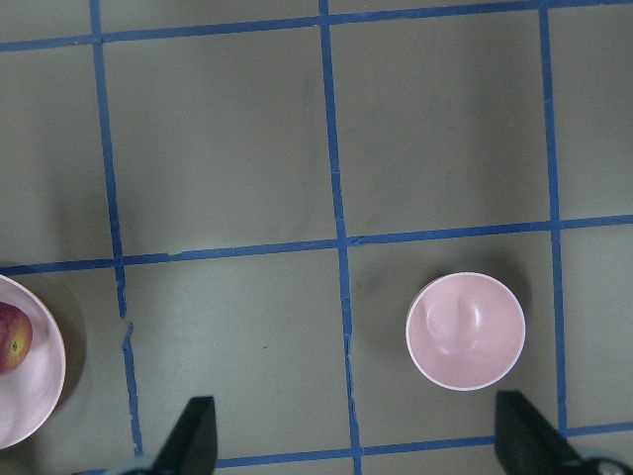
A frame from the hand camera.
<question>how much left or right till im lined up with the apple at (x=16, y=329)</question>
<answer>Left by 315 millimeters</answer>
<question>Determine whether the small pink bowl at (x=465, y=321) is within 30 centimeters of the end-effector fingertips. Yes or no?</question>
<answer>No</answer>
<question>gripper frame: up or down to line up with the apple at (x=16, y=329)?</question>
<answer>Down</answer>
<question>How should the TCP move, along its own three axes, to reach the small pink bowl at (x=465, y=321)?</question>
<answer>Right by 148 millimeters; down by 69 millimeters; forward by 345 millimeters</answer>
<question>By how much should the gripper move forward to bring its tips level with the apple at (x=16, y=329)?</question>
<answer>Approx. 286 millimeters</answer>
